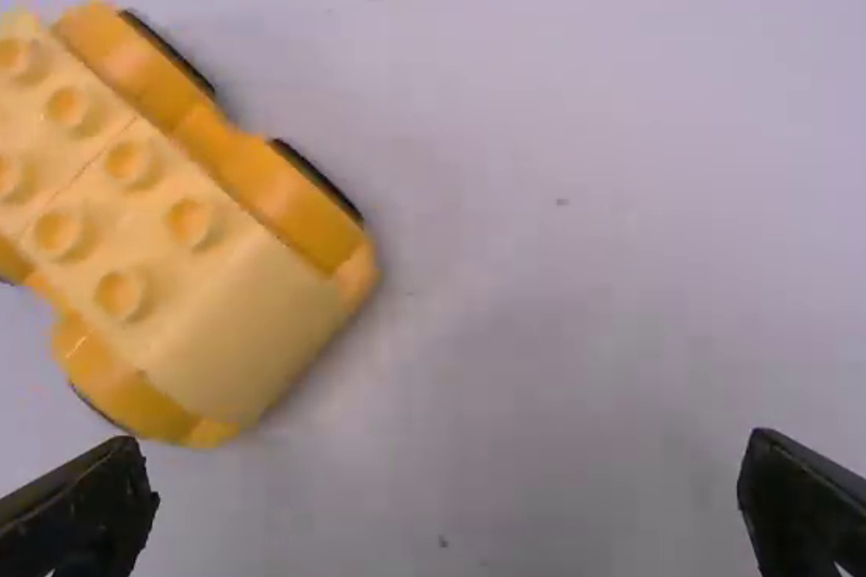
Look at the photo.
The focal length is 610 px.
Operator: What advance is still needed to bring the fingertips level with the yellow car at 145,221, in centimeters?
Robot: 2.4 cm
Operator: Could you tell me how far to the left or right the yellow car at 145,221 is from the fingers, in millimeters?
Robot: left: 51 mm
